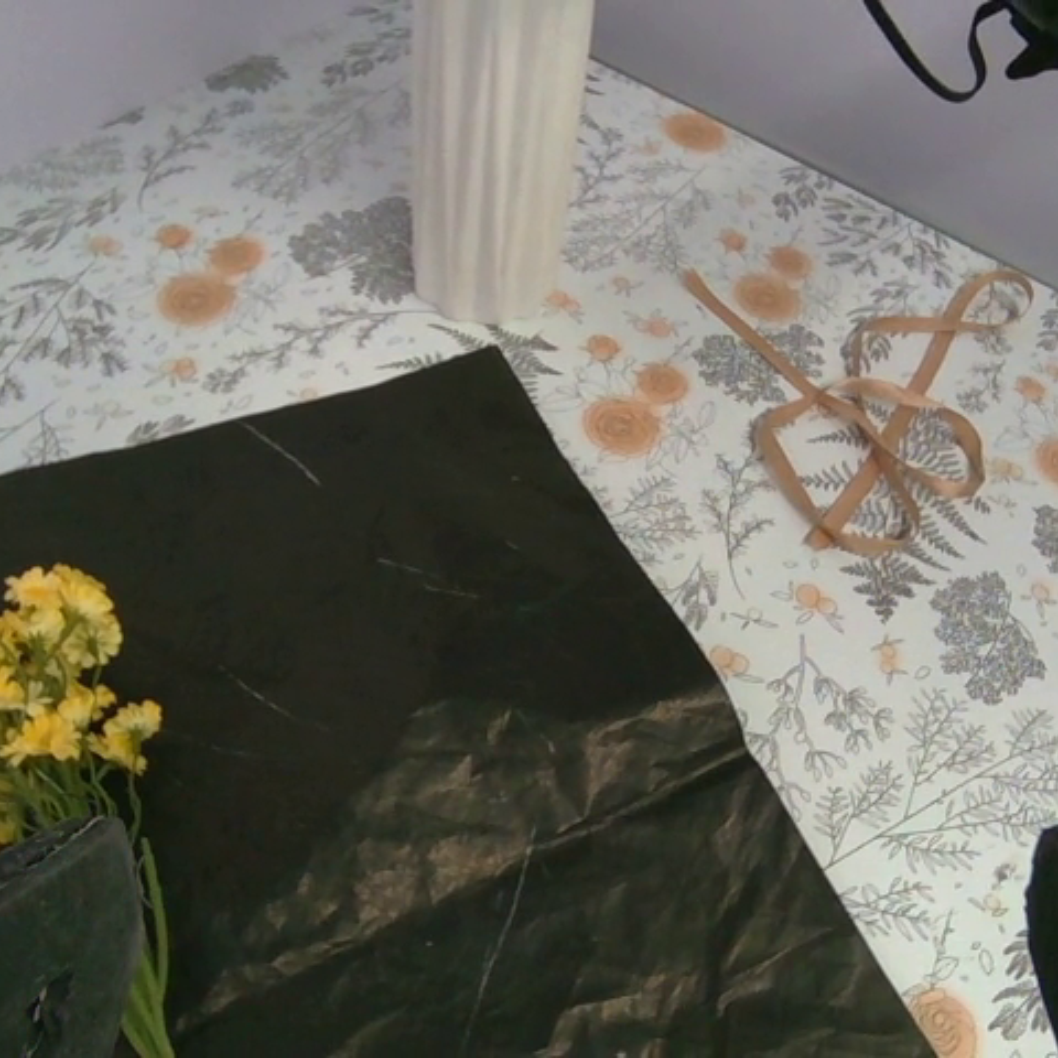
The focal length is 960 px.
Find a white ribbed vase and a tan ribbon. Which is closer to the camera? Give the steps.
White ribbed vase: at (503, 49), depth ≈ 40.2 cm
Tan ribbon: at (884, 468), depth ≈ 50.2 cm
Compare the depths: 40.2 < 50.2
Answer: white ribbed vase
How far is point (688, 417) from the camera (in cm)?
50.7
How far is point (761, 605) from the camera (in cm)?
44.3
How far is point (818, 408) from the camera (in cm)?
52.3
